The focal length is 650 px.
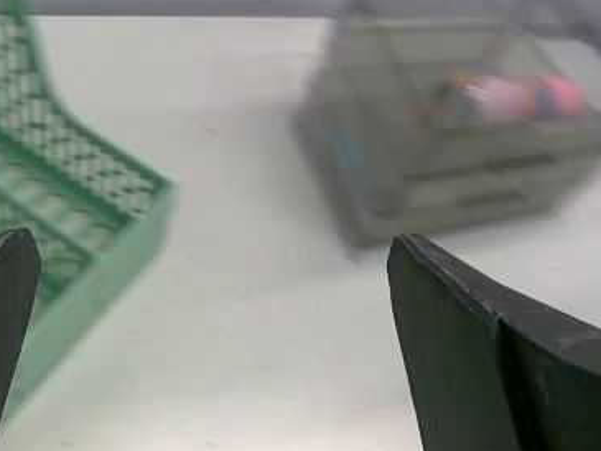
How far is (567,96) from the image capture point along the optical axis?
0.538 meters

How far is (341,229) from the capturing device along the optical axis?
585 millimetres

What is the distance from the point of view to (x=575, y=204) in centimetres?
70.8

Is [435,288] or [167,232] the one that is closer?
[435,288]

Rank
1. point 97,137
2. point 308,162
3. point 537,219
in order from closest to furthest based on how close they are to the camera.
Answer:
1. point 97,137
2. point 308,162
3. point 537,219

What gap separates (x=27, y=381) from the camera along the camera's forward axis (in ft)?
1.314

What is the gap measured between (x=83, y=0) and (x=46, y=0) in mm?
37

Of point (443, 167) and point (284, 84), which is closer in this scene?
point (443, 167)

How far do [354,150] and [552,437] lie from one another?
476mm

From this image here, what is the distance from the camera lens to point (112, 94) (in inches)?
23.54

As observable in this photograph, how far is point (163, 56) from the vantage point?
649 millimetres

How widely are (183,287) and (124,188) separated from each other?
9.1cm

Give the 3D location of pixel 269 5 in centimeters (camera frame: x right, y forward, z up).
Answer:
(-3.7, 73.9, 25.7)

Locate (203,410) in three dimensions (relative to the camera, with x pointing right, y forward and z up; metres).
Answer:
(-0.069, 0.460, -0.130)

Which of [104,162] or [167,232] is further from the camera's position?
[167,232]

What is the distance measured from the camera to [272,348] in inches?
19.85

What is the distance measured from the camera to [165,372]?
46.6 centimetres

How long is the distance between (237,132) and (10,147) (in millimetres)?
210

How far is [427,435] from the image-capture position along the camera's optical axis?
12.8 cm

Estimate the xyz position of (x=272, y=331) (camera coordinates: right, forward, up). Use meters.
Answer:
(-0.023, 0.513, -0.082)

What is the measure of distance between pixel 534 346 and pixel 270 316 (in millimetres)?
441

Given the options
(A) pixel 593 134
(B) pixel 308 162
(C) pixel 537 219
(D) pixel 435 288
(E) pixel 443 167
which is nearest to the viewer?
(D) pixel 435 288

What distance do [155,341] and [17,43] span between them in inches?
9.36
